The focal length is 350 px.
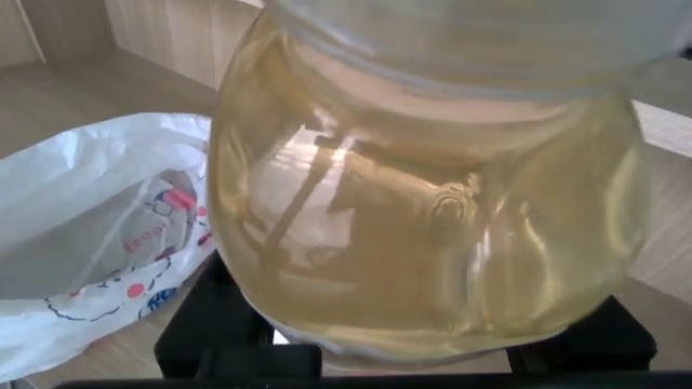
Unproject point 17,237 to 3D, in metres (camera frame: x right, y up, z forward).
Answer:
(-0.340, -0.048, 0.362)

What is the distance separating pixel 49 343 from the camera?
281 millimetres

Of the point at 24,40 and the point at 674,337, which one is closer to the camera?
the point at 674,337

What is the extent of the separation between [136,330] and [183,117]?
0.875 ft

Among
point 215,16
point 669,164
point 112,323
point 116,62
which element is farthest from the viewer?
point 116,62

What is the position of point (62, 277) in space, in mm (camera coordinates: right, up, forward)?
(-290, -89, 358)

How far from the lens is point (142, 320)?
339 mm

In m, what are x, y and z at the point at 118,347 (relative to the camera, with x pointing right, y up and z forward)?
(-0.207, -0.144, 0.318)

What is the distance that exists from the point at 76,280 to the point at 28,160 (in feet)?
0.475

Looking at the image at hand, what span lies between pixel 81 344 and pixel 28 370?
37 millimetres

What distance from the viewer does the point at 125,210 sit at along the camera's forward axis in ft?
1.424

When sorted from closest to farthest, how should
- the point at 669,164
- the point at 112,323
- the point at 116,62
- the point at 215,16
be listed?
1. the point at 112,323
2. the point at 669,164
3. the point at 215,16
4. the point at 116,62

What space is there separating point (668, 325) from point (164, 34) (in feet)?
3.108

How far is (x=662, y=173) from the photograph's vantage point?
386 mm

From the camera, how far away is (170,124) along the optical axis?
0.460 m

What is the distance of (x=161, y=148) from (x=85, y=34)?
1.516ft

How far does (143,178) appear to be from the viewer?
1.500 ft

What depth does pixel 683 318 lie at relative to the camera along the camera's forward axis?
0.443 m

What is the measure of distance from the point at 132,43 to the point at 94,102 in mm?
225

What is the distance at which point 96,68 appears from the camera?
71.6cm

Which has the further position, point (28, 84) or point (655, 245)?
point (28, 84)

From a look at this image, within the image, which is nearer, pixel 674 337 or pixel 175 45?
pixel 674 337

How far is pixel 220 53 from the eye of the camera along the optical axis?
0.655 metres
